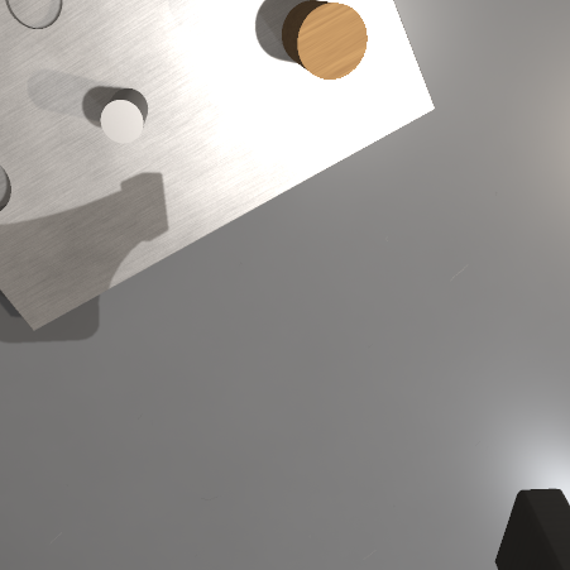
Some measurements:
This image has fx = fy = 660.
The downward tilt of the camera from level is 65°.
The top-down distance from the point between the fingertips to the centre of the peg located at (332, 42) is 7 cm.
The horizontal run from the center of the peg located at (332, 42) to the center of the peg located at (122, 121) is 8 cm.
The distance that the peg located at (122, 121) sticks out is 3 cm.
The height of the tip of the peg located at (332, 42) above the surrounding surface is 5 cm.
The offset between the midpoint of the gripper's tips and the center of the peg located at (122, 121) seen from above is 4 cm.
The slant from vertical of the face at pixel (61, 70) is 90°.
